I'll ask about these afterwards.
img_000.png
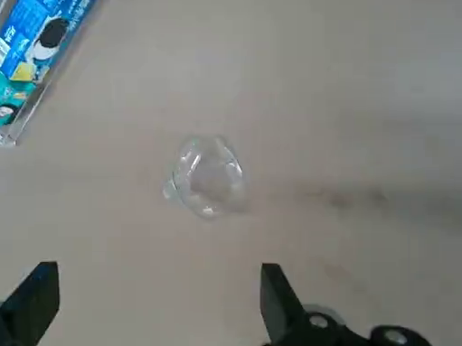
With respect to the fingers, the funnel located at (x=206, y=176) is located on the right.
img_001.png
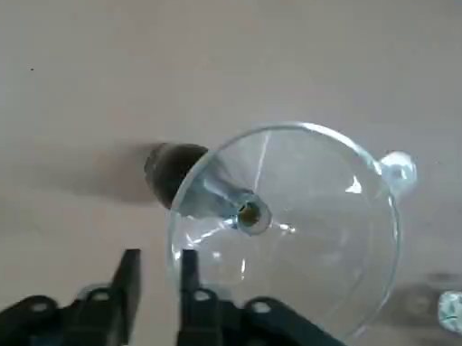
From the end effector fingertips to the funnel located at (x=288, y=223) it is 12.7 centimeters.
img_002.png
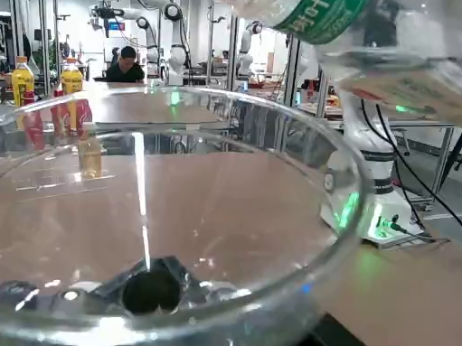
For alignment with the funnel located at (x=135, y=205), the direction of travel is left.
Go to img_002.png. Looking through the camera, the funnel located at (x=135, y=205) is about 15.9 centimeters away.
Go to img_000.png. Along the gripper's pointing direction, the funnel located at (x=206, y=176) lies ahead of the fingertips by 34.9 centimeters.
